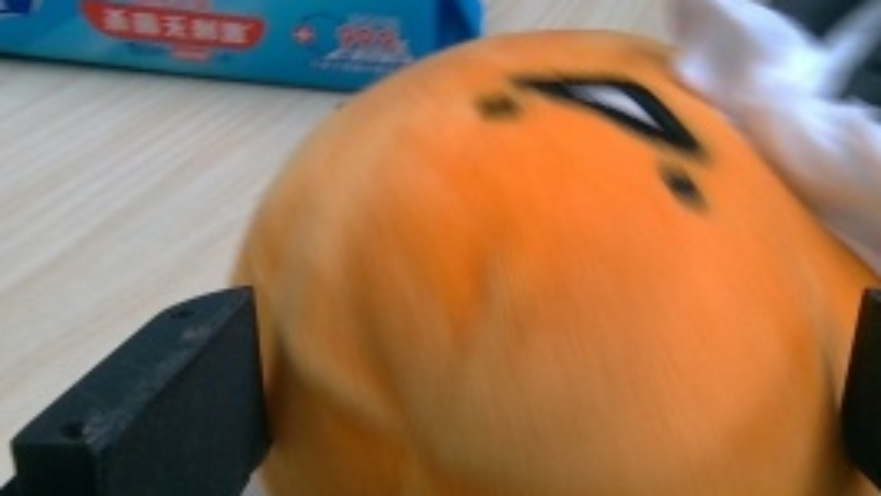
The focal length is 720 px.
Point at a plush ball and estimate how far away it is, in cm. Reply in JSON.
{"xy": [560, 290], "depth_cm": 7.8}
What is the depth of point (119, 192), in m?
0.222
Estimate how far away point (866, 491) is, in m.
0.095
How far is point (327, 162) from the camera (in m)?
0.095
